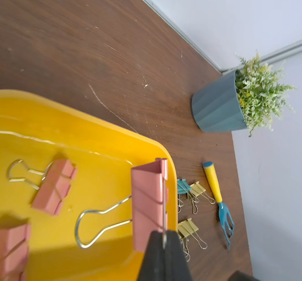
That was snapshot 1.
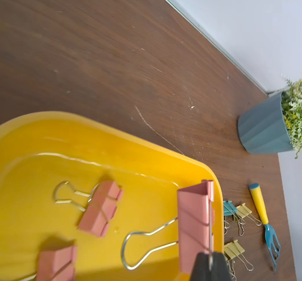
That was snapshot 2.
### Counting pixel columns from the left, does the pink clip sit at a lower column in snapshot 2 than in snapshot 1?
no

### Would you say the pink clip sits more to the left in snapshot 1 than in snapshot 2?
yes

